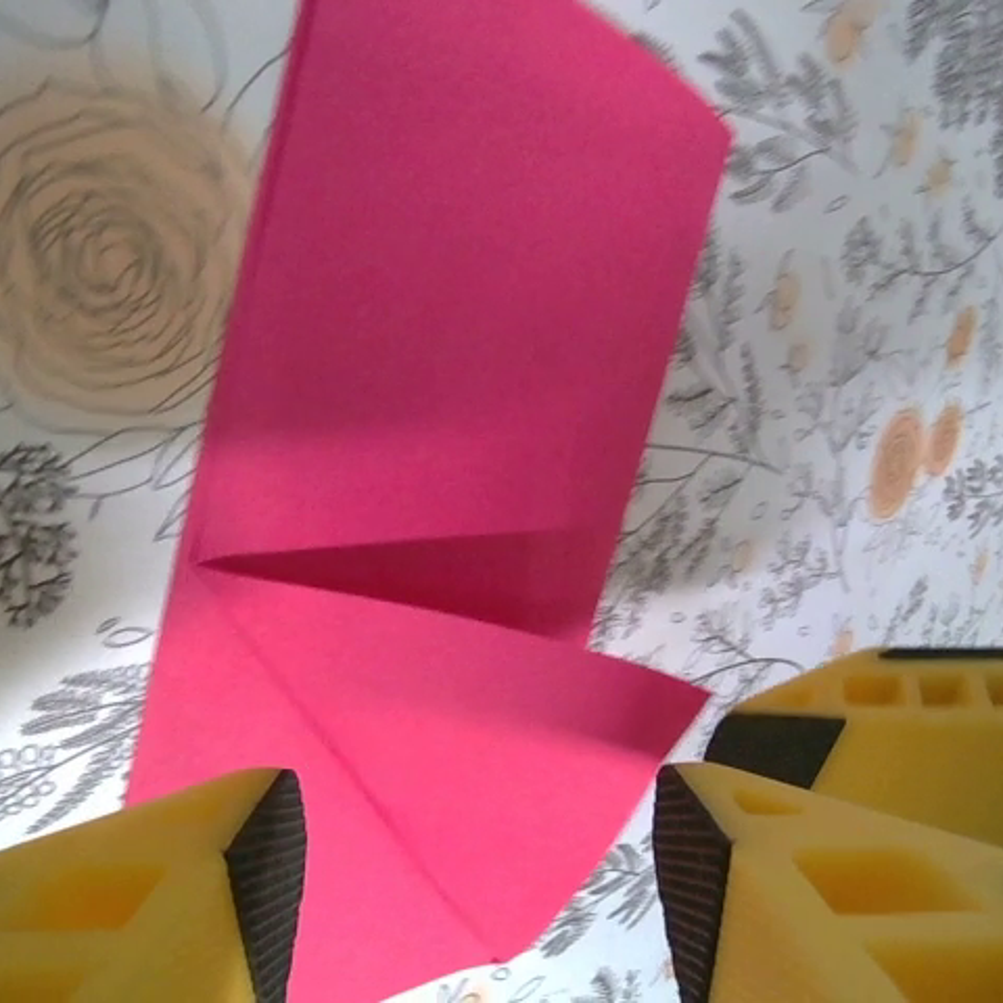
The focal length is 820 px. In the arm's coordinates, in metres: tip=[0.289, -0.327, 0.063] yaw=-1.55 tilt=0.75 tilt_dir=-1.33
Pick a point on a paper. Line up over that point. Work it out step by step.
Paper: at (490, 182)
Going straight down, the gripper lands at: (270, 658)
Offset right in the picture: about 0.046 m
Offset up in the picture: about 0.071 m
Picture right, in the arm's axes = (cos(yaw), sin(yaw)) = (cos(-1.55), sin(-1.55)) = (0.021, -1.000)
Picture up, in the arm's axes = (-sin(yaw), cos(yaw)) = (1.000, 0.021)
Move = offset right * picture right + offset up * picture up = 0.046 * (0.021, -1.000) + 0.071 * (1.000, 0.021) = (0.072, -0.045) m
New position = tip + move = (0.289, -0.327) + (0.072, -0.045) = (0.361, -0.372) m
Length of the move = sqrt(0.072^2 + (-0.045)^2) = 0.085 m
Lined up before moving (within 0.02 m)? 0.085 >= 0.02, so no
